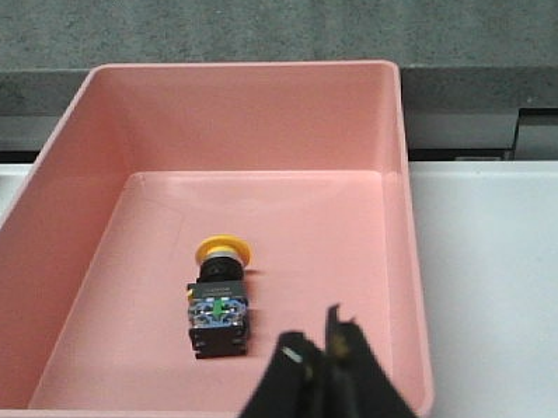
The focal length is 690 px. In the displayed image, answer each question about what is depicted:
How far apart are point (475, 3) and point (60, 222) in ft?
1.36

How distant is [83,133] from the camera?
0.52m

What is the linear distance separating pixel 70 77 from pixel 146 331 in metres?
0.23

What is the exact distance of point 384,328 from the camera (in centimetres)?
45.5

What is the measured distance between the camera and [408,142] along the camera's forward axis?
24.02 inches

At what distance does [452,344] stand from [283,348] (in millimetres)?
365

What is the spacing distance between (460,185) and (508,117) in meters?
0.07

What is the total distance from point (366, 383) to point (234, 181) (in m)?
0.50

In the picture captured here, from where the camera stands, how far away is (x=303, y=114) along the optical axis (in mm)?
558

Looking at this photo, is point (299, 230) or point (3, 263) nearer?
point (3, 263)

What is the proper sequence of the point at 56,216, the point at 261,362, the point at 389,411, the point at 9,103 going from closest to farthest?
the point at 389,411, the point at 261,362, the point at 56,216, the point at 9,103

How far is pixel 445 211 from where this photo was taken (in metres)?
0.55

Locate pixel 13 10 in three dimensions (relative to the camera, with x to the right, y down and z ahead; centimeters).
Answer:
(-25.3, -18.9, 67.1)

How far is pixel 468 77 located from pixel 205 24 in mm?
242

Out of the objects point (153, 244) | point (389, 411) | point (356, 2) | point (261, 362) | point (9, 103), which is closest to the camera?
point (389, 411)

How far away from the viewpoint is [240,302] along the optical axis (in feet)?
1.45

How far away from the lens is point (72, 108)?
507mm

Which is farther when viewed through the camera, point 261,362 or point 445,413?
point 261,362

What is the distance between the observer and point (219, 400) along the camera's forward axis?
42.1 cm

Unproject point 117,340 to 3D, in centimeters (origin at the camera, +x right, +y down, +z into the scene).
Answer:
(-10.6, 8.6, 46.3)

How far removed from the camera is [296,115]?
1.837 ft

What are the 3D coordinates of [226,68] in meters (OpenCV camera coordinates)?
(-0.041, -0.110, 0.541)
